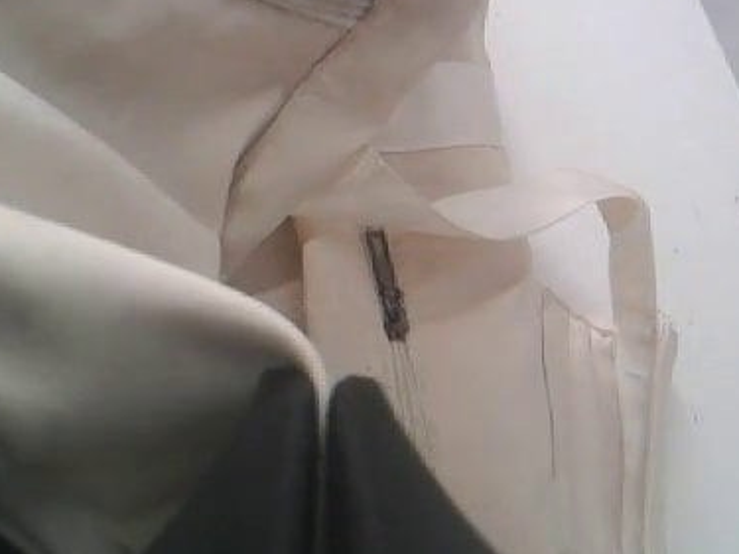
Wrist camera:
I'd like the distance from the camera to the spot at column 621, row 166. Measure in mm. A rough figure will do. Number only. 464
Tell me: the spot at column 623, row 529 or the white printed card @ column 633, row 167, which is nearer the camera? Not in frame.
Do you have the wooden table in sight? Nope.
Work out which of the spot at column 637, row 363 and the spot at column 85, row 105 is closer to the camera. spot at column 85, row 105
